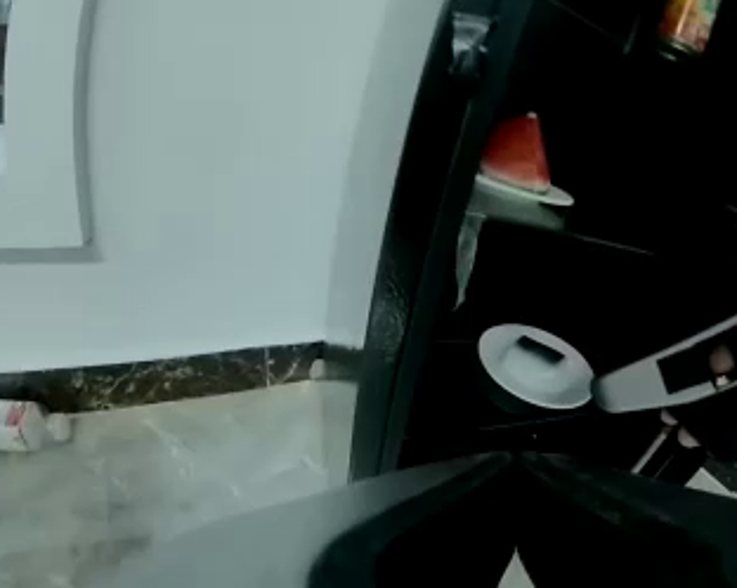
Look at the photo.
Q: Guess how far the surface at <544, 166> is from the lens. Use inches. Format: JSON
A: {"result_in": 10.4}
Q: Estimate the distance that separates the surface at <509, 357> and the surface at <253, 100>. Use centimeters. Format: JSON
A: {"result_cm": 41.1}
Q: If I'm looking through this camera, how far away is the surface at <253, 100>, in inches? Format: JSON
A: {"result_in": 15.7}
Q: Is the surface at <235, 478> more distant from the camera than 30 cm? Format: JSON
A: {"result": true}
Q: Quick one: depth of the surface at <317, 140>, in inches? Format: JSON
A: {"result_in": 17.3}
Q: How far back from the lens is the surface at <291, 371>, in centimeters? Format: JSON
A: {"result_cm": 64.9}
